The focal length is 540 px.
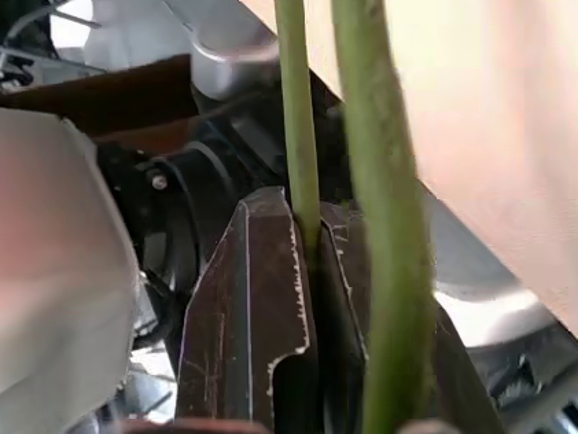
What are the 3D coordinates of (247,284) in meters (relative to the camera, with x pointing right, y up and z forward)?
(-0.005, -0.008, 0.066)

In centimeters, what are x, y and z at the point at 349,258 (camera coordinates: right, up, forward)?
(0.8, -0.5, 7.0)

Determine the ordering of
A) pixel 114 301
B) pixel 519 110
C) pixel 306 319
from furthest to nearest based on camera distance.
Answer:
pixel 114 301 → pixel 519 110 → pixel 306 319

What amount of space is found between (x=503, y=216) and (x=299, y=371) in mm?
96

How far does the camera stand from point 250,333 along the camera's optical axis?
0.06 metres

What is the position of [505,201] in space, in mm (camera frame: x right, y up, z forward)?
(53, 4, 136)

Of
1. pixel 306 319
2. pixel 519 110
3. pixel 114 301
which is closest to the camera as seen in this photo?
pixel 306 319

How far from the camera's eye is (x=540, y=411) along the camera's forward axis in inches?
19.49

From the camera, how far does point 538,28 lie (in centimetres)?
11.4

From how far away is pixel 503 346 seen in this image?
0.27 metres

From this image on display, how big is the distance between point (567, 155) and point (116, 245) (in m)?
0.17

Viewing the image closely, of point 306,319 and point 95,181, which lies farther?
point 95,181

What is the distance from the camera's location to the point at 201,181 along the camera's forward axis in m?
0.28

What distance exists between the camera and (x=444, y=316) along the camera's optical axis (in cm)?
6.7

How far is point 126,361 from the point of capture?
0.841ft

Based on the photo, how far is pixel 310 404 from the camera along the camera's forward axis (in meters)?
0.06

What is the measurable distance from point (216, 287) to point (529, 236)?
9.7 centimetres

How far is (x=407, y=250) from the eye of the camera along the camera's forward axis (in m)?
0.06

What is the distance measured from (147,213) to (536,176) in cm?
18.9

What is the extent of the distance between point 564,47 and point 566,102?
0.038ft

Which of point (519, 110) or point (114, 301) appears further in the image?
point (114, 301)
